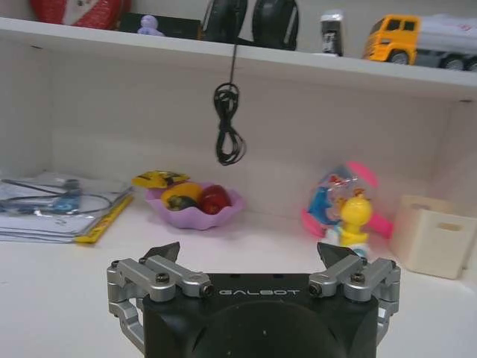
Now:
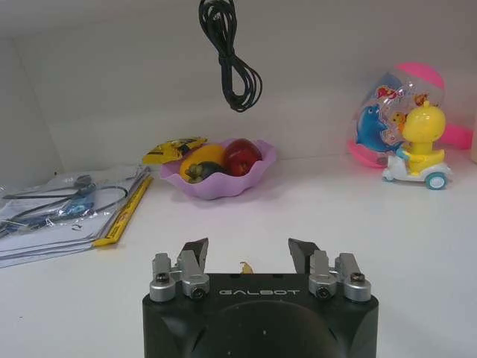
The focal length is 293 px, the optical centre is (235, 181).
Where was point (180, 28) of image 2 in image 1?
[193, 86]
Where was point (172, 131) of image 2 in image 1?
[162, 163]
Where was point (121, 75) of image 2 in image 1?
[133, 106]
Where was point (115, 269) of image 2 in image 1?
[90, 263]
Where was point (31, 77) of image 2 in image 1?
[54, 85]
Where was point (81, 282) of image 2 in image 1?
[60, 267]
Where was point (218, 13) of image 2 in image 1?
[227, 98]
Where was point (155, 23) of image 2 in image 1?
[174, 76]
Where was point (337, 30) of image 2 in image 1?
[312, 123]
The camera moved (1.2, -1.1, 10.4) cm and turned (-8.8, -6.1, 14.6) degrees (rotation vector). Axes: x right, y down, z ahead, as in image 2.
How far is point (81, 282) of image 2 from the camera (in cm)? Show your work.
Same point in image 1: (60, 267)
Lens distortion: small
Corrected for the turn = (60, 267) rotated by (8.8, 6.1, -14.6) degrees = (125, 251)
Parallax in x = 125 − 81 = 44 px
Pixels from centre = 125 − 235 = -110 px
Depth = (focal length × move right − pixels from centre × move ahead) ÷ parallax = (293 × 1.2 − (-110) × 10.4) ÷ 44 = (351.6 − (-1144)) ÷ 44 = 1495.6 ÷ 44 = 34.0 cm
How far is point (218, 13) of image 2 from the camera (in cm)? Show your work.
Same point in image 1: (227, 98)
Lens distortion: small
Corrected for the turn = (227, 98) rotated by (8.8, 6.1, -14.6) degrees = (231, 48)
Parallax in y = 48 − 13 = 35 px
Pixels from centre = 48 − 181 = -133 px
Depth = (focal length × move down − pixels from centre × move ahead) ÷ parallax = (293 × (-1.1) − (-133) × 10.4) ÷ 35 = (-322.3 − (-1383.2)) ÷ 35 = 1060.9 ÷ 35 = 30.3 cm
